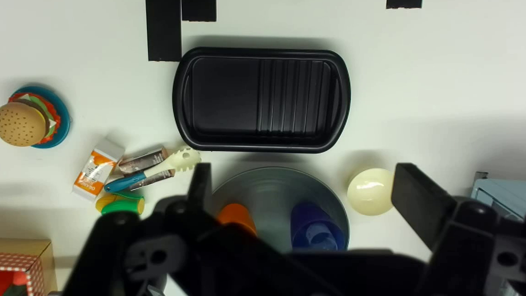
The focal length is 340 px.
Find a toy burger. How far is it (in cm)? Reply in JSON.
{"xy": [31, 120], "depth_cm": 46.4}
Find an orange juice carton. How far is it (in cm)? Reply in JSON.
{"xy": [106, 154], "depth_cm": 49.6}
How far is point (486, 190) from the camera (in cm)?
52.7
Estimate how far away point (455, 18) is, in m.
0.48
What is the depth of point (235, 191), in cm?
55.5
